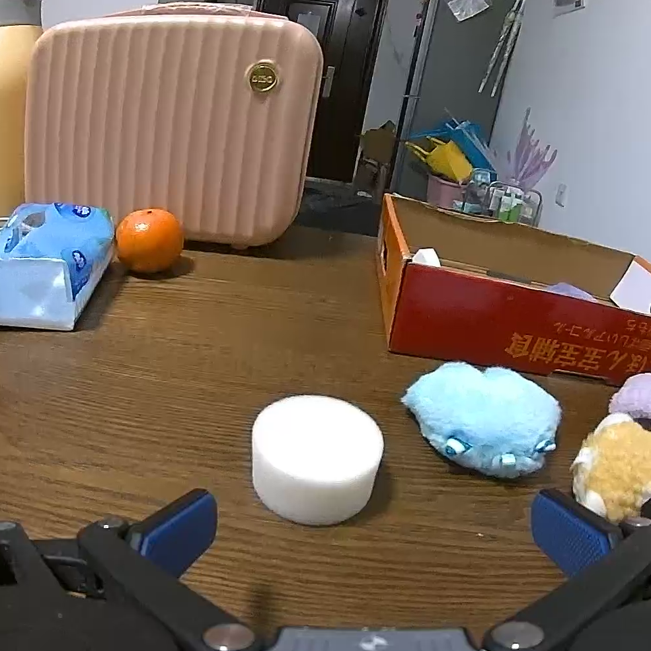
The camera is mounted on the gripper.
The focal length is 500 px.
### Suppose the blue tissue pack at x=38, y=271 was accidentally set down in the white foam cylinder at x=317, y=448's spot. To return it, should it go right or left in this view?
left

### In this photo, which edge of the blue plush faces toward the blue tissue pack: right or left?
left

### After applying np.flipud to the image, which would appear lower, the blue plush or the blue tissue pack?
the blue tissue pack

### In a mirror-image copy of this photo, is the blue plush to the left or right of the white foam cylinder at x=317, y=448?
left

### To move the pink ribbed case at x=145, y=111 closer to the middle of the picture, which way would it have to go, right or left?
right

